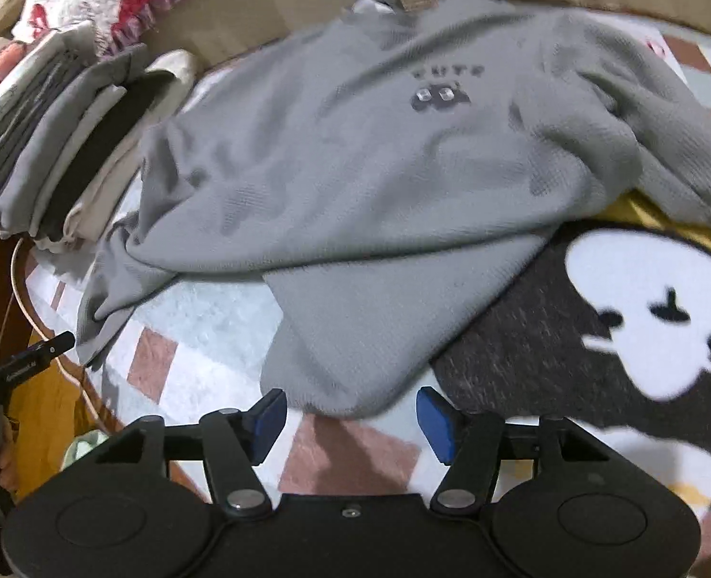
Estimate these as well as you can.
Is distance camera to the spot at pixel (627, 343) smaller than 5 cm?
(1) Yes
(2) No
2
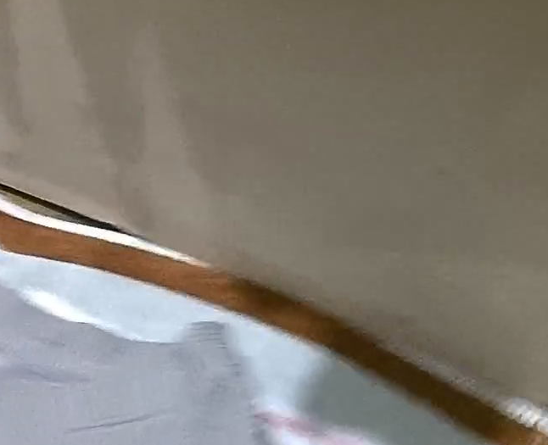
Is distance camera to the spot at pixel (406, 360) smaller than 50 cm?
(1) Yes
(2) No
1
